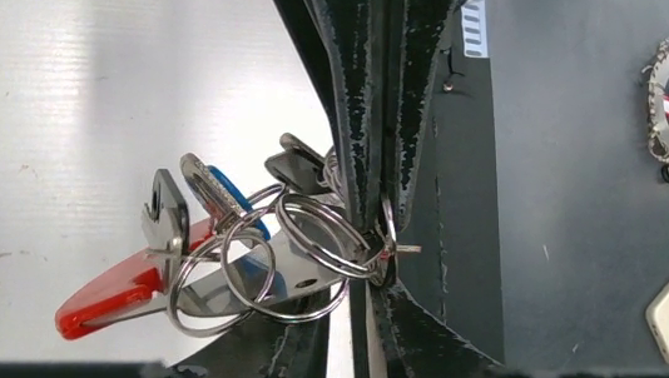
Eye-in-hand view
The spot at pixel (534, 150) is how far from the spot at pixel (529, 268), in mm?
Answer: ~114mm
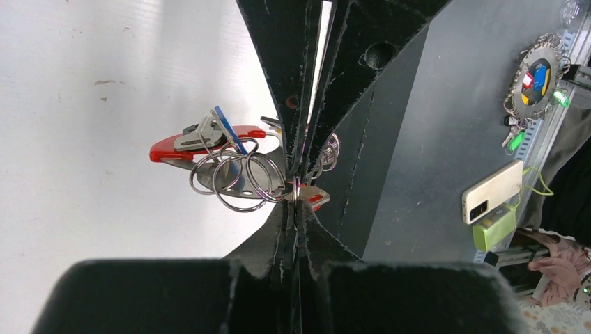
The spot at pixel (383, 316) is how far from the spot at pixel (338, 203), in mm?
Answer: ~439mm
